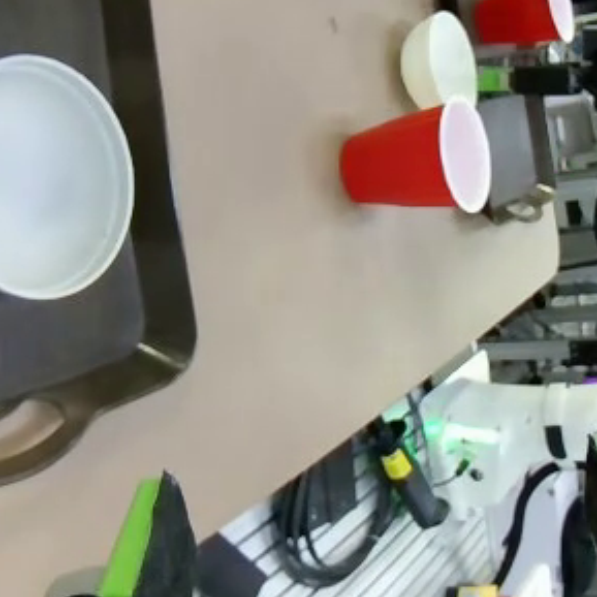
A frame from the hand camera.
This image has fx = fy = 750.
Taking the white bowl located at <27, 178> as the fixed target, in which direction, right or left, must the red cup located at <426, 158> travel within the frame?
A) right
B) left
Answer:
B
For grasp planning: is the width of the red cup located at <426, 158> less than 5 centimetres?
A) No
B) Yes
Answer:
A
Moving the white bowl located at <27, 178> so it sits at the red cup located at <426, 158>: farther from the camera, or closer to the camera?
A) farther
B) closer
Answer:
A
